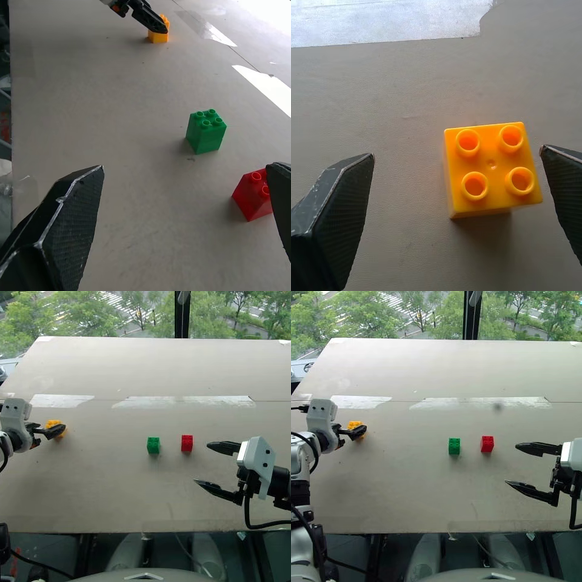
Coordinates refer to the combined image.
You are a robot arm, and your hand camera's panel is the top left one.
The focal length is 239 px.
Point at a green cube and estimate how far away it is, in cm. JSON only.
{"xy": [205, 130], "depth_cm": 25.1}
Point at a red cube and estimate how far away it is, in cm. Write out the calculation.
Pixel: (252, 194)
Edge pixels: (245, 174), (260, 217)
Span in the image = √((260 − 245)² + (217 − 174)²) = 46 px
True span ≈ 4.2 cm
Distance from the camera = focal length × true span ÷ span in the image = 239 × 4.2 ÷ 46 = 21.8 cm
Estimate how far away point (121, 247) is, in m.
0.195
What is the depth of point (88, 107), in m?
0.310
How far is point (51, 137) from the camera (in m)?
0.270
